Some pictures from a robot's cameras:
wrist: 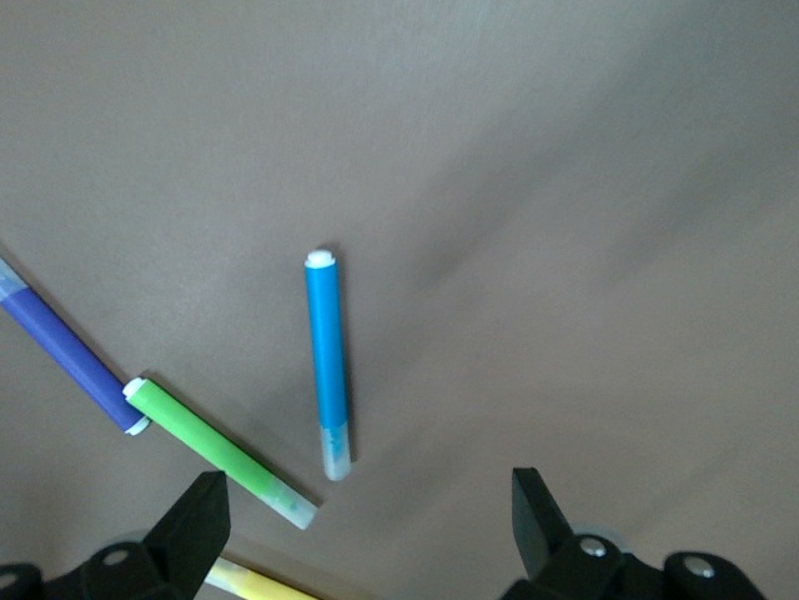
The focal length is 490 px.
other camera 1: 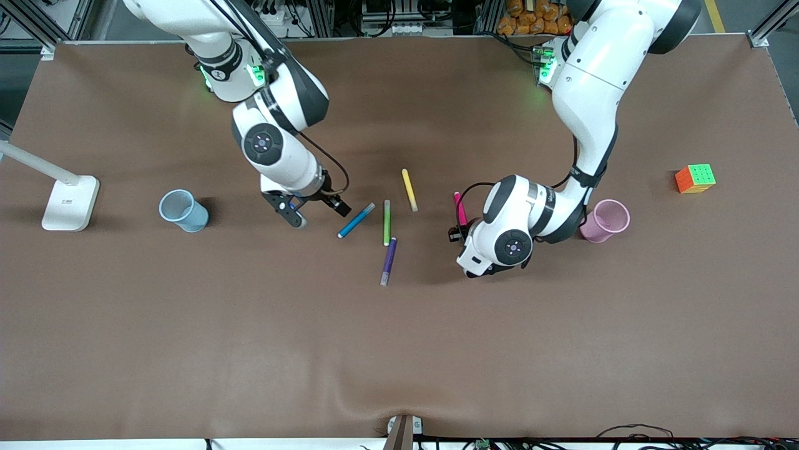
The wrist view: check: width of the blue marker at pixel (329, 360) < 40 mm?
Yes
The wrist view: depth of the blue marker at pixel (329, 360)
257 mm
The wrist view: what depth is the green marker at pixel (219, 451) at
275 mm
